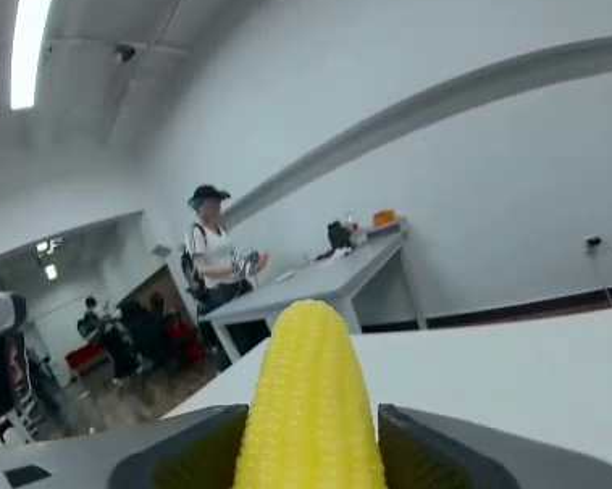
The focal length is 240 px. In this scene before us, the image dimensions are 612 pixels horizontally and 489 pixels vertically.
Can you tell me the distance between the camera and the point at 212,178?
91.03 inches

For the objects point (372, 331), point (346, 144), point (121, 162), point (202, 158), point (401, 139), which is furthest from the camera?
point (121, 162)

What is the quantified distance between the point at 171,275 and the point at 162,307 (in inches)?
19.54

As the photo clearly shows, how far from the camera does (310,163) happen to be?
183.4cm

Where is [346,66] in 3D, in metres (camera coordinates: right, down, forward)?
(0.244, -1.126, 1.396)

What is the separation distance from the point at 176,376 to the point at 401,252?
2816mm

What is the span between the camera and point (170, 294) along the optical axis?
3598 millimetres

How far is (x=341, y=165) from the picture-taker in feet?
5.627

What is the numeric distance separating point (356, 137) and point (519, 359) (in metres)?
1.636

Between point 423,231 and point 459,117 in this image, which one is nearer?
point 459,117

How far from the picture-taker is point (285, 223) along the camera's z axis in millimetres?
2131

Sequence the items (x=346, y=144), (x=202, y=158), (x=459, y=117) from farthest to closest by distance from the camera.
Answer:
(x=202, y=158), (x=346, y=144), (x=459, y=117)

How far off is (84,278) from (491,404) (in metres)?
6.808

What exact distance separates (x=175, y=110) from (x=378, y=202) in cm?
231.2

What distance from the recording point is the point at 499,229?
1258 mm

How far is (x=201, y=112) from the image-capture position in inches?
84.50

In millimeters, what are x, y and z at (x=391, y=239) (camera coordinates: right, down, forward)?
(501, -36, 1396)

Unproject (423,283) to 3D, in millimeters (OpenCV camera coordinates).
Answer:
(836, 258, 1609)

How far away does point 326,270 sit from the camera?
1241mm

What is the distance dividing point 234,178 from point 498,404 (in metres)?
2.278

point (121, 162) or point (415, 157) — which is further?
point (121, 162)

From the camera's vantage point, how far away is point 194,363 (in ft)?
8.815
